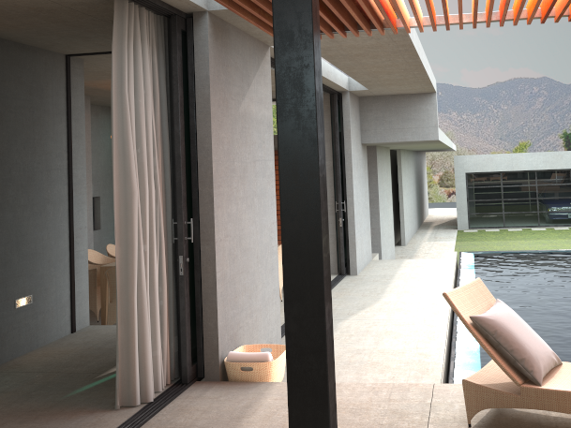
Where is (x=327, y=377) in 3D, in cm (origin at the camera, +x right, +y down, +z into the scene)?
(12, 47, 248)

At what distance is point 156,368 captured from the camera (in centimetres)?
645

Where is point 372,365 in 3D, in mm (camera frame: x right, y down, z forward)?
(853, 1463, 8338)

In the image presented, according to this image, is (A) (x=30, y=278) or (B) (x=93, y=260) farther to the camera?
(B) (x=93, y=260)

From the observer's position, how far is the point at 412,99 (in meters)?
15.8

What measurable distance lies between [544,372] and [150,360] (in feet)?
9.01

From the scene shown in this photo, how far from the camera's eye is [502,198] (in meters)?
31.0

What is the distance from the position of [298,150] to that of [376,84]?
453 inches

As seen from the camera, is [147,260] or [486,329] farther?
[147,260]

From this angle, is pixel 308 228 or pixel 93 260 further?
pixel 93 260

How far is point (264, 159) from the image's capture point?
8417 mm

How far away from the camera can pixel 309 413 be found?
250cm

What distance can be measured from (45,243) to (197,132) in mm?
2579

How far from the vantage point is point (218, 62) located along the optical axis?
6.92m

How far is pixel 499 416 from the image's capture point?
5.58 meters

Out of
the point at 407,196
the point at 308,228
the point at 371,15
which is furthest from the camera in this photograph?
the point at 407,196

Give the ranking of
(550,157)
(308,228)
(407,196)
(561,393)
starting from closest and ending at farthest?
1. (308,228)
2. (561,393)
3. (407,196)
4. (550,157)

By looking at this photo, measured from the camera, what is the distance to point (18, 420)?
19.4 feet

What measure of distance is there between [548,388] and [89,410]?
3.12 meters

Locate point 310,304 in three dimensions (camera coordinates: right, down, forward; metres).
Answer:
(0.07, 0.26, 2.48)

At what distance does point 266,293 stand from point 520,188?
79.6 ft

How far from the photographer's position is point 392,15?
6.55 m

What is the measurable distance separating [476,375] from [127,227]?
261 cm
